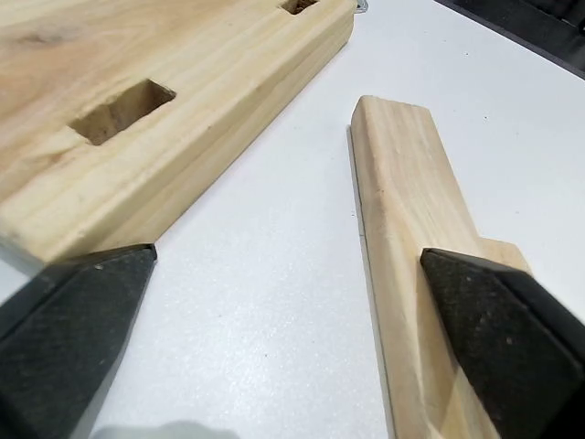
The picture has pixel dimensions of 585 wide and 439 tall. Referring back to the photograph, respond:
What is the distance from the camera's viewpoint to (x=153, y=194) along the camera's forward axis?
0.09 m

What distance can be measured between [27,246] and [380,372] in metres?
0.11

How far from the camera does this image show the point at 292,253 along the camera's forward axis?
0.11m

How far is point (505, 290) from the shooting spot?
2.39 inches

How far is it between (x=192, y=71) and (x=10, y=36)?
7.8 cm

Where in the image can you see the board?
(138, 110)

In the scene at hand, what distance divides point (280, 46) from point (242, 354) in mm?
142

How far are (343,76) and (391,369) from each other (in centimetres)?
18.0

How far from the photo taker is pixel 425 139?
13.8 cm

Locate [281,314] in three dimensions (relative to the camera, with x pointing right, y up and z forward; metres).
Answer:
(-0.004, -0.028, 0.097)

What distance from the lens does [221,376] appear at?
0.08 m

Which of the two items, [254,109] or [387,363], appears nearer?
[387,363]

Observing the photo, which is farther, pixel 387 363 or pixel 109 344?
pixel 387 363

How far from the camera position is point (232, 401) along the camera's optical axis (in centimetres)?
8.1

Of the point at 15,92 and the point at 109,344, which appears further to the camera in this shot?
the point at 15,92

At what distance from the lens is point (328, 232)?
0.12m

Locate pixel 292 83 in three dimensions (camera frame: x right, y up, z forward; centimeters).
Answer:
(0.1, 8.4, 15.3)

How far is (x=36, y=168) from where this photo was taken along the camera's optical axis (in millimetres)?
80
